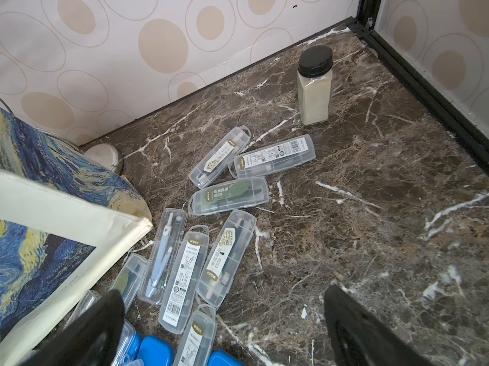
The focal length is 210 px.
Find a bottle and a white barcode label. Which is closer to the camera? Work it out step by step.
Bottle: at (314, 71), depth: about 27.2 cm
White barcode label: at (294, 146), depth: about 32.5 cm
Compare the depths: 27.2 < 32.5
Closer to the camera: bottle
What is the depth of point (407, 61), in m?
0.392
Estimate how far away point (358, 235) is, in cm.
26.4
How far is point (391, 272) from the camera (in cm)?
23.7
